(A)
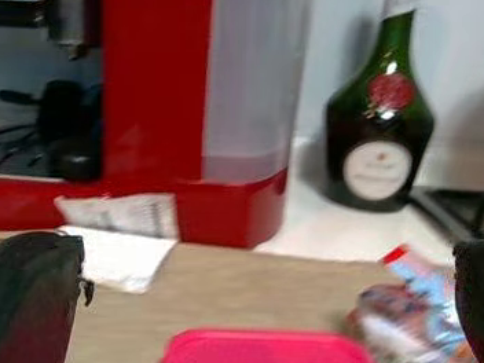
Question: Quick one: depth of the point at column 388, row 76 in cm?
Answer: 48.4 cm

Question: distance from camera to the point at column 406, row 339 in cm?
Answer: 23.4 cm

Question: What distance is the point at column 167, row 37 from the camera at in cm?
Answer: 34.3 cm

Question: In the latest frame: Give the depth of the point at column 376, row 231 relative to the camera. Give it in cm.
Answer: 46.3 cm

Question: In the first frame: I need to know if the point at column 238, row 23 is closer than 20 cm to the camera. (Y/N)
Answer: N

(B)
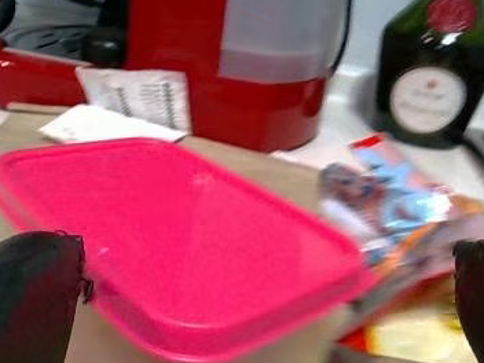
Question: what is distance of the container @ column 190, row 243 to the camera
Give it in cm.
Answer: 13.1 cm

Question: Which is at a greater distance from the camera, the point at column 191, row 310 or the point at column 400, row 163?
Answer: the point at column 400, row 163

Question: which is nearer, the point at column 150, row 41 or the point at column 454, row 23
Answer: the point at column 150, row 41

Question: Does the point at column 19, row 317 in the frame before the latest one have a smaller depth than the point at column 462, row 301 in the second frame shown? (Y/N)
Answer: Y

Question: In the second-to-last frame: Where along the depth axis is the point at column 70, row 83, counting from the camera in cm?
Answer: 52.7 cm

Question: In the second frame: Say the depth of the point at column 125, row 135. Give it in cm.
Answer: 35.7 cm

